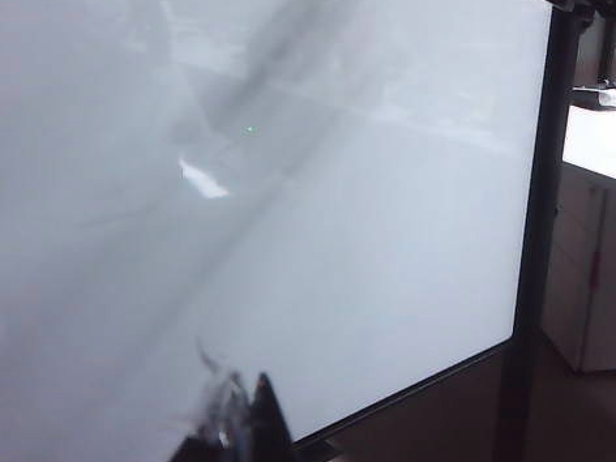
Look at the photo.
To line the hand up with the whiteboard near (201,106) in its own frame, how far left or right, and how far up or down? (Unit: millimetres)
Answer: The sideways and vertical offset from the gripper's axis to the whiteboard near (201,106) is 73 mm to the left and 106 mm down.
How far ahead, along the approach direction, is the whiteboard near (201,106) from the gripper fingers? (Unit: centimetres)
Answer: Something like 35.5 cm.
